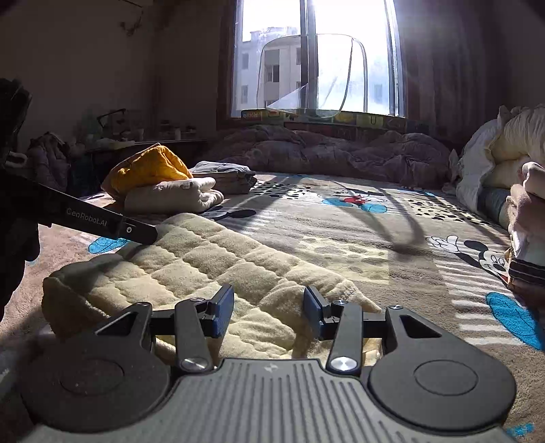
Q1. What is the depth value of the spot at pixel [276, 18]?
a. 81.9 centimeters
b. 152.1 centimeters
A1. b.

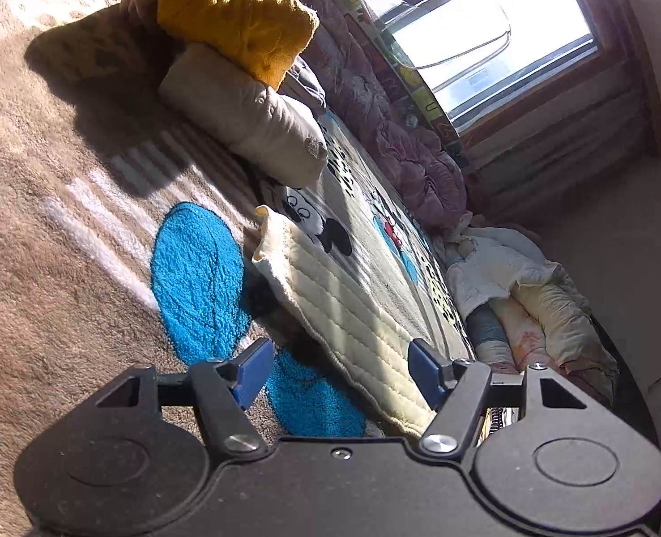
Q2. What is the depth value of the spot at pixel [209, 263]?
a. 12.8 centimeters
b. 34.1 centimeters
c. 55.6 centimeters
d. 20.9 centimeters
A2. d.

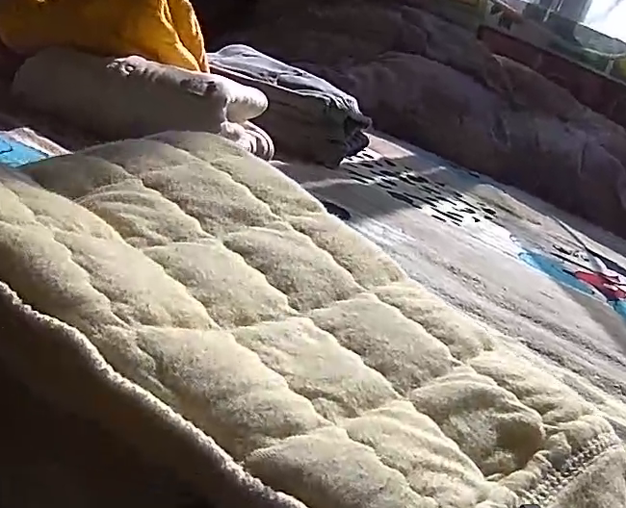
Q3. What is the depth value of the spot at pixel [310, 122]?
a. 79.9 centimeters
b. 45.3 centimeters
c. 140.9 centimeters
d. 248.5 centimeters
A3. a.

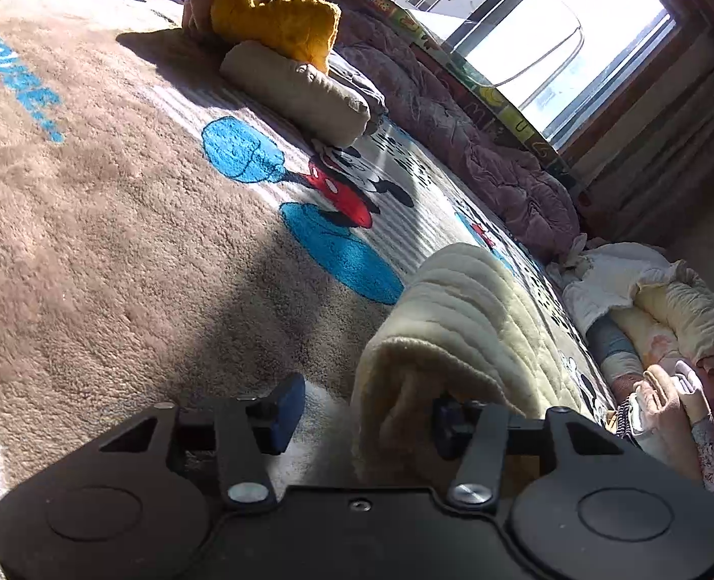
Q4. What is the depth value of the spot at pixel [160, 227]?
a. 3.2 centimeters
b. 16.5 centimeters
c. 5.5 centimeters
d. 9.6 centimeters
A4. b.

